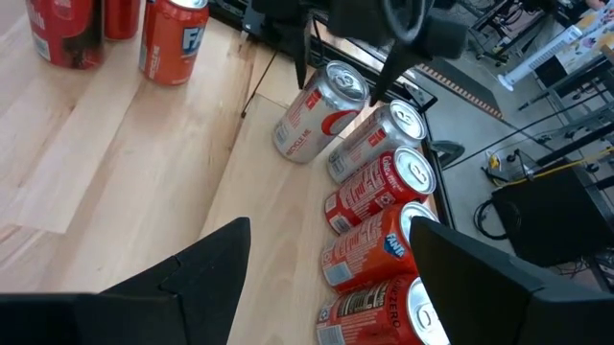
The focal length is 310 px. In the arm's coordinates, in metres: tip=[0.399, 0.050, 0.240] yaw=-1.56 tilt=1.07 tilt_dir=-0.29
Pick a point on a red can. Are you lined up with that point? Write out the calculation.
Red can: at (176, 17)
Where the gripper would land if lowered vertically: (188, 332)
Offset right in the picture ≈ -0.100 m
Offset up in the picture ≈ 0.280 m
Picture right, in the arm's axes = (cos(yaw), sin(yaw)) = (cos(-1.56), sin(-1.56)) = (0.011, -1.000)
Picture up, in the arm's axes = (-sin(yaw), cos(yaw)) = (1.000, 0.011)
Move = offset right × picture right + offset up × picture up = -0.100 × (0.011, -1.000) + 0.280 × (1.000, 0.011) = (0.279, 0.103) m
Target = tip + move = (0.399, 0.050) + (0.279, 0.103) = (0.678, 0.153) m
Length of the move = √(0.279² + 0.103²) = 0.297 m
Lined up (within 0.02 m)? 0.297 ≥ 0.02, so no
